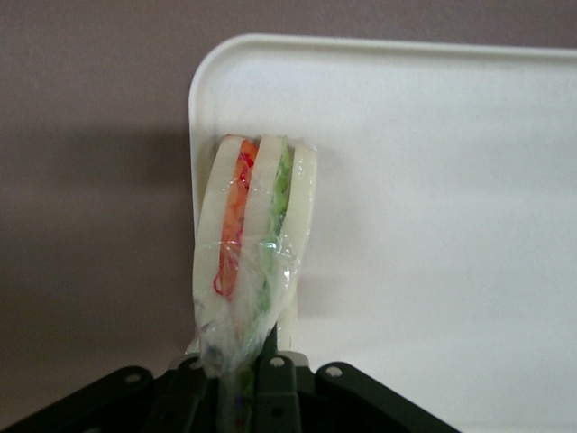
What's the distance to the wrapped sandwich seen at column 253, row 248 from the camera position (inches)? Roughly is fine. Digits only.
5
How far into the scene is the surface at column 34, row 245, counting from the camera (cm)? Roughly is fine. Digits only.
21
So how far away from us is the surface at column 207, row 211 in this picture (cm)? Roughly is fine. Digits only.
15
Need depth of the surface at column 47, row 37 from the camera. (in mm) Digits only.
177
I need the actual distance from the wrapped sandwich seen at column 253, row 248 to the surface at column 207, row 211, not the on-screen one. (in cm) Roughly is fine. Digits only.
3
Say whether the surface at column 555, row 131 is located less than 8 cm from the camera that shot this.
no
